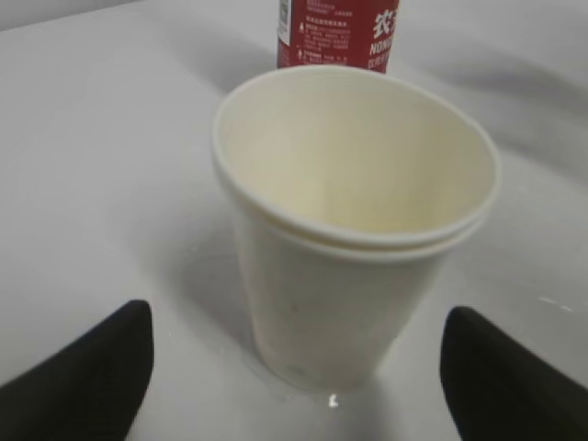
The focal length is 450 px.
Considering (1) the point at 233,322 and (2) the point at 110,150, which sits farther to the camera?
(2) the point at 110,150

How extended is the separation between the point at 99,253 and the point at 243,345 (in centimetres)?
7.5

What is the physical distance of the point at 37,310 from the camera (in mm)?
166

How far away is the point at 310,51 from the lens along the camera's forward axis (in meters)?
0.225

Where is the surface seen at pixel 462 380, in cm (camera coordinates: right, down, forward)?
(4.0, 4.1, 10.8)

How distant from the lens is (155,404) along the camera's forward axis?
143 mm

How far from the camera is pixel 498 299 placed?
181mm

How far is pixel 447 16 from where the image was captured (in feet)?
1.398

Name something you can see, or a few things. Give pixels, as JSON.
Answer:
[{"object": "cup", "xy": [355, 230]}]

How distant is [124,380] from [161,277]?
0.081 meters

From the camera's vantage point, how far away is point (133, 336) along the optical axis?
0.105 meters

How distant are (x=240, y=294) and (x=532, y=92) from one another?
261 mm

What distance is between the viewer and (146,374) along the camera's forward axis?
0.377 ft

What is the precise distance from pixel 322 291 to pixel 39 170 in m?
0.179

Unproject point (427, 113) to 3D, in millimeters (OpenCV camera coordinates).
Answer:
(40, -28, 137)

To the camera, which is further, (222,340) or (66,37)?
(66,37)

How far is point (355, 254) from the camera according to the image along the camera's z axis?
10.3cm

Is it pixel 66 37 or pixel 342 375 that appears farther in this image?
pixel 66 37
